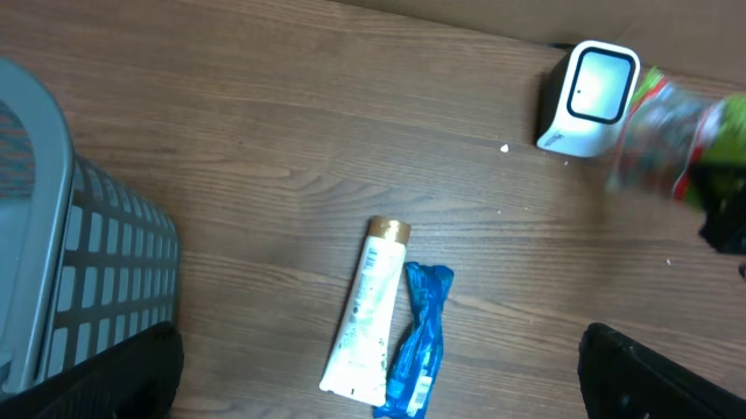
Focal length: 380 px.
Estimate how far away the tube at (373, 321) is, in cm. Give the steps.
Real size ≈ 21.0 cm
Edge pixels: (351, 397), (403, 223)
Size in pixels = √((403 − 351)² + (397 − 223)²) = 182 px
Depth = focal length × real size / size in pixels = 380 × 21.0 / 182 = 43.8 cm
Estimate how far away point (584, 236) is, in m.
0.505
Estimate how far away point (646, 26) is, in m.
0.487
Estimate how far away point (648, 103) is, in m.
0.386
